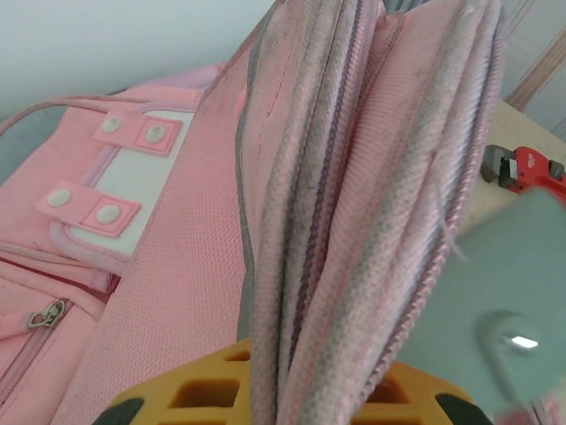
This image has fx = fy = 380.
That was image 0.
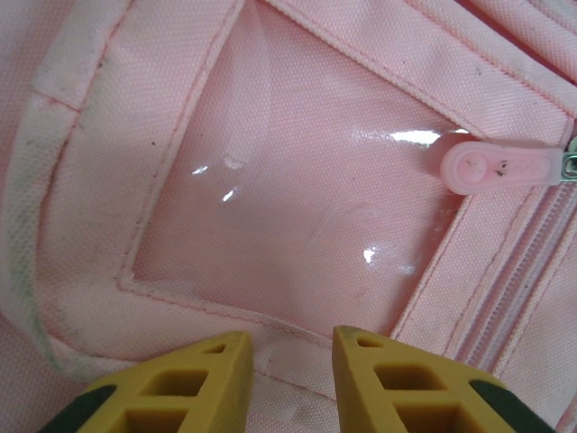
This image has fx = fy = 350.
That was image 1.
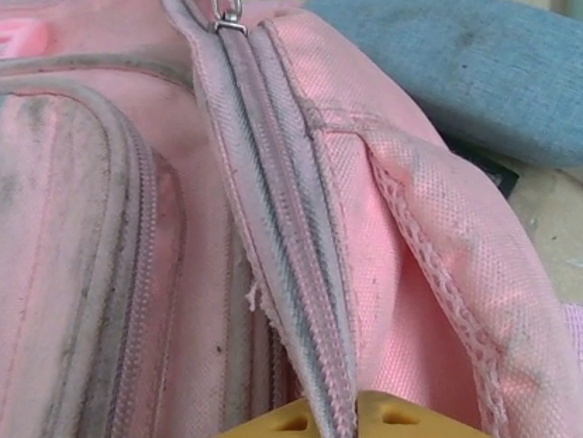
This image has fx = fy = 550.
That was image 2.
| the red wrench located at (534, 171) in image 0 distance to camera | 0.454 m |
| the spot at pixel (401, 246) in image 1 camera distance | 0.104 m |
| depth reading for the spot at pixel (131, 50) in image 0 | 0.403 m |
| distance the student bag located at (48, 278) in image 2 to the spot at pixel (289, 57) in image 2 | 0.073 m |
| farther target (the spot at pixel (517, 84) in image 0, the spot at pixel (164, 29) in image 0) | the spot at pixel (517, 84) in image 0 |
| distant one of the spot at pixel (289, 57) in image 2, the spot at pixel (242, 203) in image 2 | the spot at pixel (289, 57) in image 2 |
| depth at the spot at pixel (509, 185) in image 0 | 0.454 m |
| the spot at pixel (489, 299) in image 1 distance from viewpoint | 0.113 m |
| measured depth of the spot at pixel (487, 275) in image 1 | 0.110 m |
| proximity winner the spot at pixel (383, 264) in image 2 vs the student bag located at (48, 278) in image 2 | the spot at pixel (383, 264) in image 2 |
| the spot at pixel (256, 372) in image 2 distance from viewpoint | 0.117 m |
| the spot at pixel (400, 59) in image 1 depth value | 0.092 m |
